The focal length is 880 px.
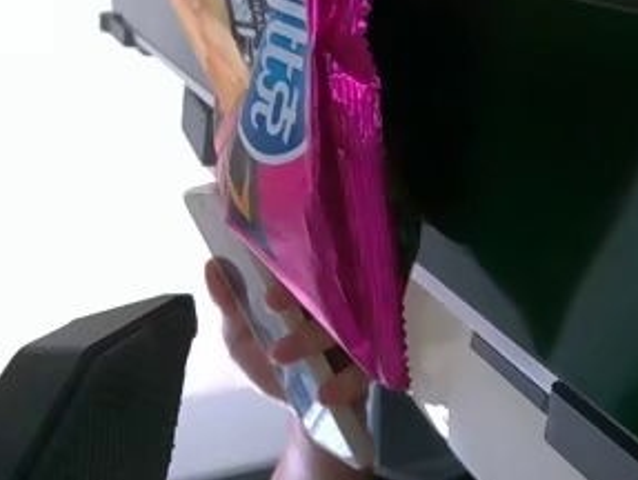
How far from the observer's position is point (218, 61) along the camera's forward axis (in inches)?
8.00

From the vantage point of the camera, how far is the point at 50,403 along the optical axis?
0.240 ft

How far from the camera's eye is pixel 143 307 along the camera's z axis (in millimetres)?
97

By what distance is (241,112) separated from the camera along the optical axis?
17.9cm

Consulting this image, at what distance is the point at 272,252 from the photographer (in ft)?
0.579

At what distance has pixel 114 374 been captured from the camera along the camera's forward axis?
3.24 inches

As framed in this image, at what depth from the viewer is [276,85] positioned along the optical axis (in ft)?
0.515

